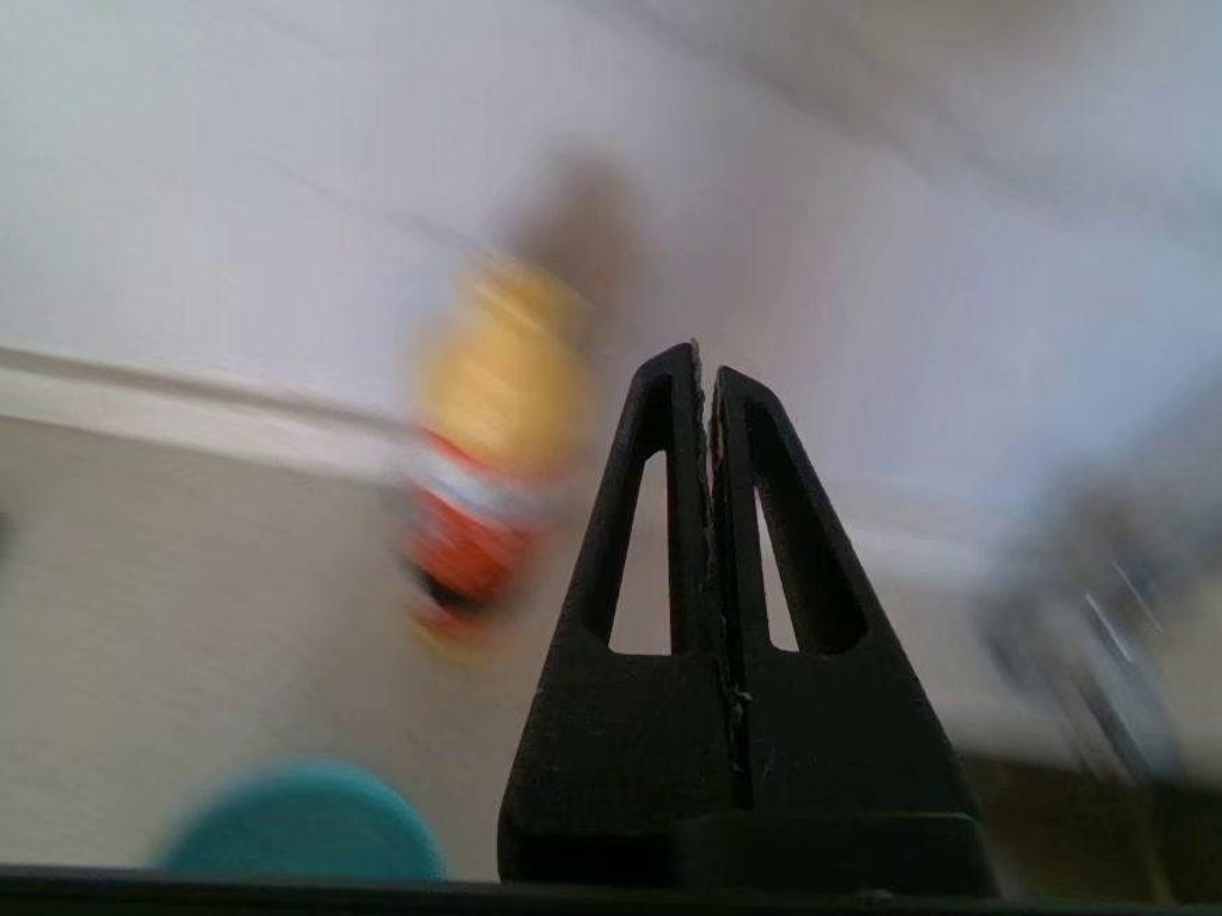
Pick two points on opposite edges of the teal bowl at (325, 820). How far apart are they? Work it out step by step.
Actual size: about 9.5 cm
Endpoints: (189, 818), (426, 822)
Size in pixels = sqrt((426 - 189)^2 + (822 - 818)^2) = 237 px
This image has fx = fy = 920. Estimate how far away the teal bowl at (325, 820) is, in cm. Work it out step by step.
Depth = focal length * actual size / size in pixels = 920 * 9.5 / 237 = 36.9 cm
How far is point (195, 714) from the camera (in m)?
0.40
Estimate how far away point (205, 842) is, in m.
0.35
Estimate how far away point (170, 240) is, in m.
0.37
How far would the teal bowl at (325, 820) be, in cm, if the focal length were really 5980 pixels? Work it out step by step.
Depth = focal length * actual size / size in pixels = 5980 * 9.5 / 237 = 239.7 cm
